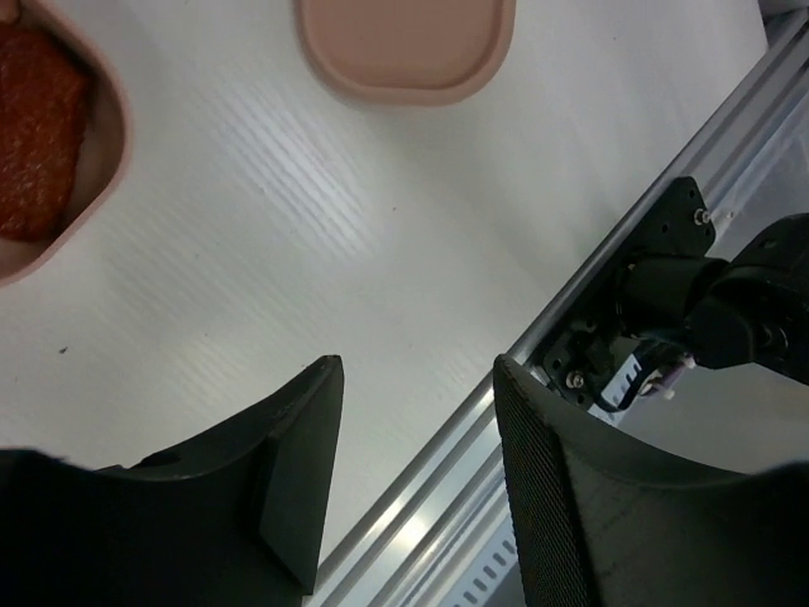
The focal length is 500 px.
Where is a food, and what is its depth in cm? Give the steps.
Pixel: (43, 85)
Opposite edges: (45, 33), (45, 238)
Apparent size = 238 - 33 = 205 px
Actual size ~ 7.2 cm
Distance = focal length * actual size / apparent size = 500 * 7.2 / 205 = 17.6 cm
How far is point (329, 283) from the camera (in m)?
0.263
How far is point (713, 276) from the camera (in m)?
0.310
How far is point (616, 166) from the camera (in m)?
0.354
